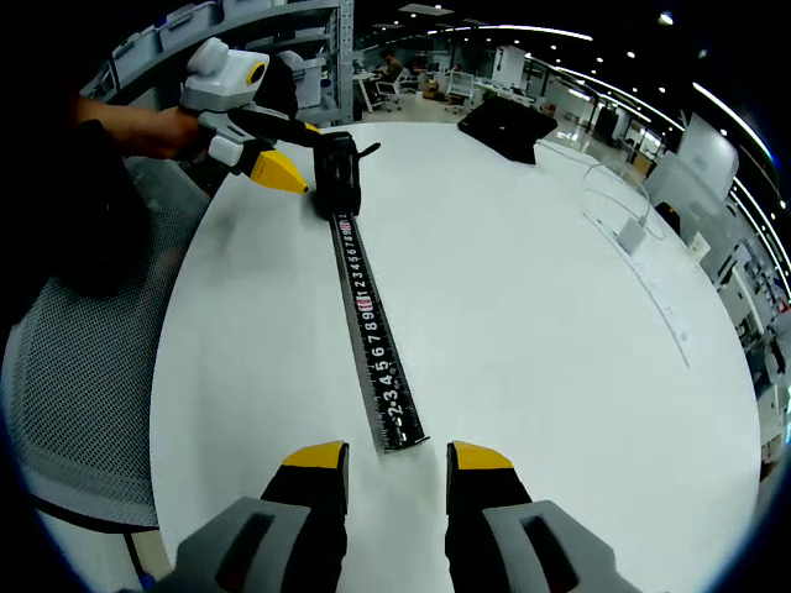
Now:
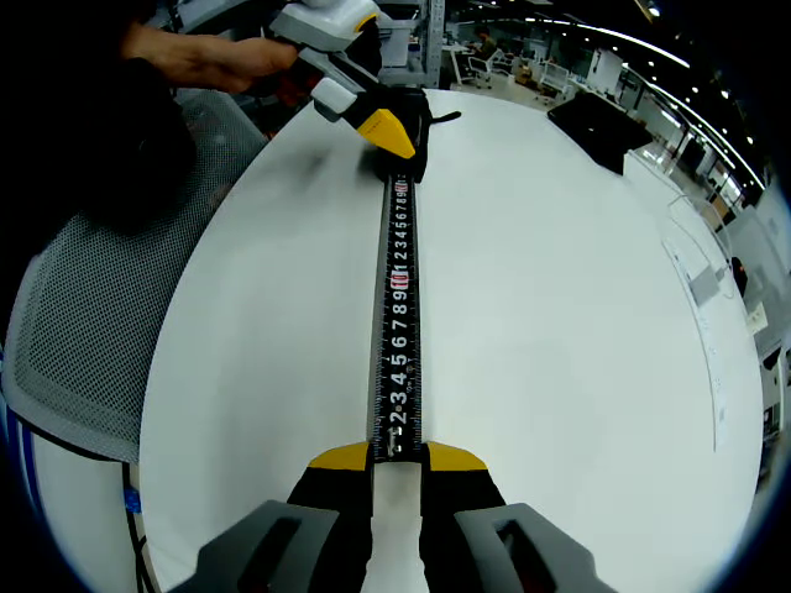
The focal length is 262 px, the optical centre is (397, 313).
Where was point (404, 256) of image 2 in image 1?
[363, 284]
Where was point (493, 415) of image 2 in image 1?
[469, 388]
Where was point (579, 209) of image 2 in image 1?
[500, 206]
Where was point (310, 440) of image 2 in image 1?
hidden
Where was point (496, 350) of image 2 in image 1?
[455, 337]
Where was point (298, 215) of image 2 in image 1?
[258, 263]
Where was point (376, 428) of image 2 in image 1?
[380, 423]
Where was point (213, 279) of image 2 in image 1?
[193, 334]
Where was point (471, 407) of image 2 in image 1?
[448, 386]
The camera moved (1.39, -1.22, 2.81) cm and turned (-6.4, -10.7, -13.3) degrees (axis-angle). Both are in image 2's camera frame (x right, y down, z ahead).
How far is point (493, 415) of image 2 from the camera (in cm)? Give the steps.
Match in image 1: (469, 388)
Lens distortion: too large to triangulate
Depth: about 13.6 cm
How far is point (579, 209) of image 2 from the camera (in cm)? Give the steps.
Match in image 1: (500, 206)
Lens distortion: too large to triangulate
Depth: about 22.8 cm
